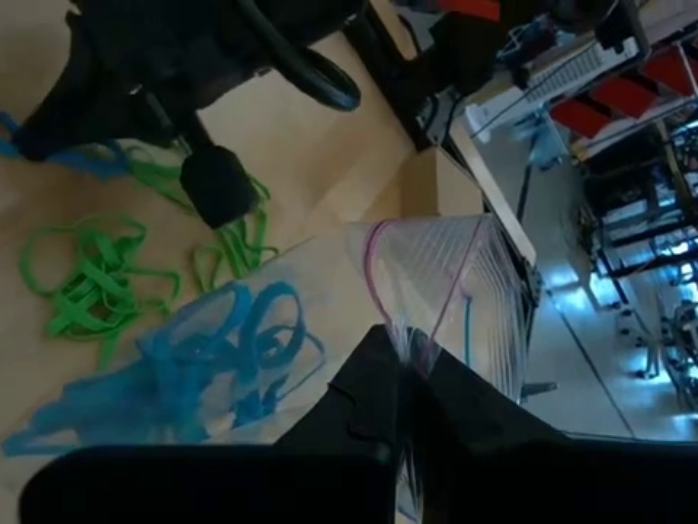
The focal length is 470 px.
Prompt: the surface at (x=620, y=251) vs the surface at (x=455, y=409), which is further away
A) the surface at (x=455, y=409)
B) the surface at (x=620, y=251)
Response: B

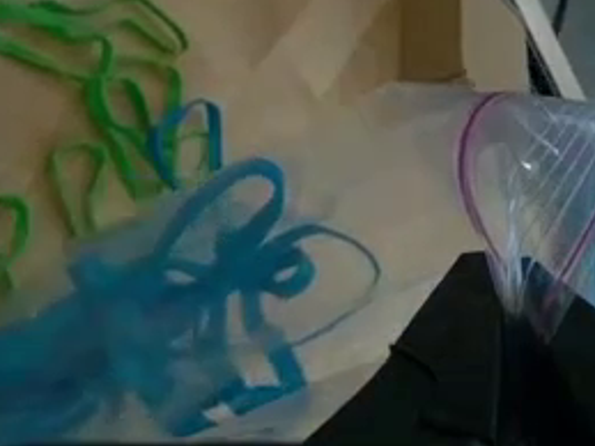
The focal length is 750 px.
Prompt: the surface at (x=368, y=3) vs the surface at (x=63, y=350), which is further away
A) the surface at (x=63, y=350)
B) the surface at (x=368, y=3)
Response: B

